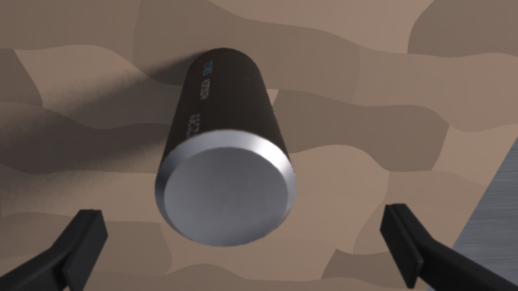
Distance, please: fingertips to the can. Looks like 0.024 meters.
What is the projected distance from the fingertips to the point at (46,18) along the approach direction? Approximately 0.136 meters.
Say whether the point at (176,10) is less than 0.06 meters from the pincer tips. No.
